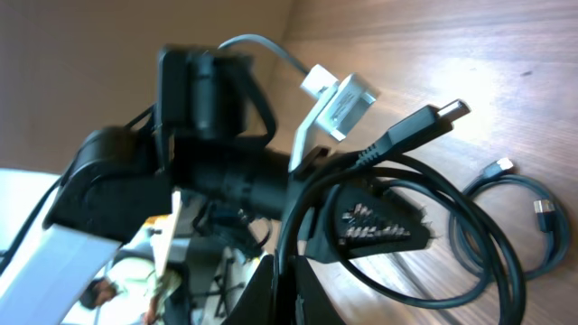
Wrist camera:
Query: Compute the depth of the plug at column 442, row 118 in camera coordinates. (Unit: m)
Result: 0.113 m
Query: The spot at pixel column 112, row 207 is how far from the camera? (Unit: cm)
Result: 20.1 cm
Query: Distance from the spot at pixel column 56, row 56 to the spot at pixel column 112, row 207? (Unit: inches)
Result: 25.6 in
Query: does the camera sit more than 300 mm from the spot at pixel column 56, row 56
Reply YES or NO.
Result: YES
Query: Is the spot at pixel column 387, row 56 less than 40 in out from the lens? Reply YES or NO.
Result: YES
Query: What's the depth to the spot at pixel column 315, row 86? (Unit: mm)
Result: 200 mm
